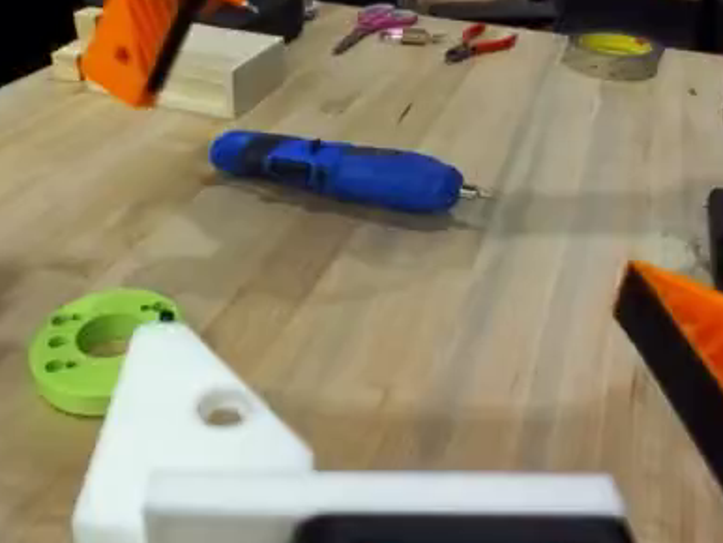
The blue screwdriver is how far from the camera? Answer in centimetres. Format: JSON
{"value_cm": 50.9}
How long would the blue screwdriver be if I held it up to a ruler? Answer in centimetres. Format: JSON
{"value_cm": 22.9}
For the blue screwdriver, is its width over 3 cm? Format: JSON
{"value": true}
